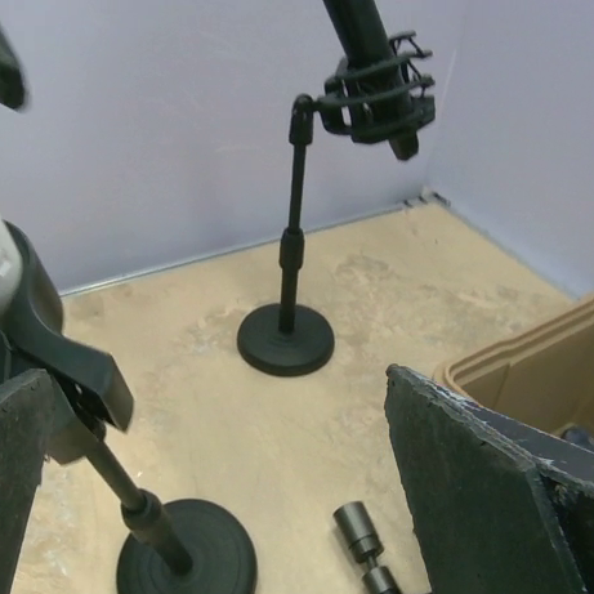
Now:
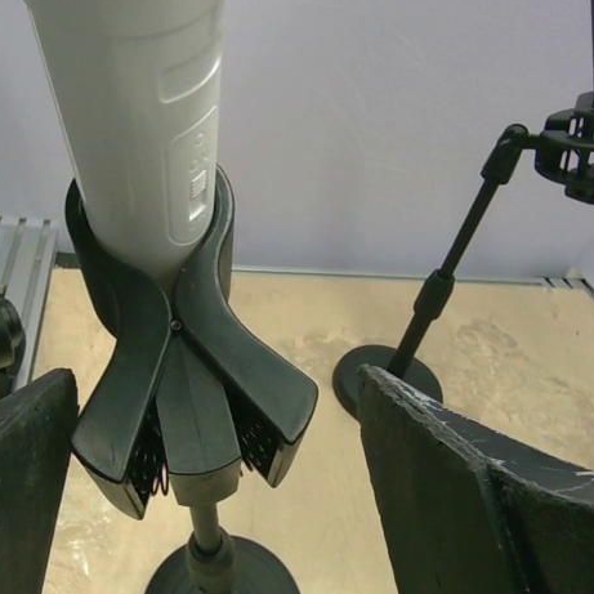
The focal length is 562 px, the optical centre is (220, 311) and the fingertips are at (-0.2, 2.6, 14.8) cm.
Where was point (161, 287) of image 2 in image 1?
out of view
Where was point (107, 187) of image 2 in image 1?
out of view
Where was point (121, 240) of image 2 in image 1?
out of view
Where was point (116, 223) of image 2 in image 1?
out of view
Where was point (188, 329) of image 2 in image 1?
[21, 347]
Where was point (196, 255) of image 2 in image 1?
[18, 296]
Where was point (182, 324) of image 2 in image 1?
[16, 345]
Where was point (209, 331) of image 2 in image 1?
[36, 344]
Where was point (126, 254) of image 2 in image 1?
out of view
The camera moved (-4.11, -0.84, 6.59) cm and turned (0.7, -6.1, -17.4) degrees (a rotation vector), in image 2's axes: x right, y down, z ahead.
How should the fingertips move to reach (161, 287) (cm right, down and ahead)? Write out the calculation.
Same point in image 1: out of view, so can't triangulate
Depth: about 15.2 cm
Right of the camera = (x - centre x) * depth / focal length = (161 - 220) * 15.2 / 562 = -1.6 cm
Down from the camera = (y - centre y) * depth / focal length = (287 - 311) * 15.2 / 562 = -0.6 cm
Offset = (right, down, depth) - fingertips = (-1.6, -0.6, 15.2) - (-0.2, 2.6, 14.8) = (-1.4, -3.2, 0.4) cm
Between the fingers? no
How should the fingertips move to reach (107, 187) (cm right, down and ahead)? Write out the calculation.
Same point in image 1: out of view, so can't triangulate
Depth: about 13.6 cm
Right of the camera = (x - centre x) * depth / focal length = (107 - 220) * 13.6 / 562 = -2.7 cm
Down from the camera = (y - centre y) * depth / focal length = (187 - 311) * 13.6 / 562 = -3.0 cm
Offset = (right, down, depth) - fingertips = (-2.7, -3.0, 13.6) - (-0.2, 2.6, 14.8) = (-2.5, -5.6, -1.2) cm
Between the fingers? no
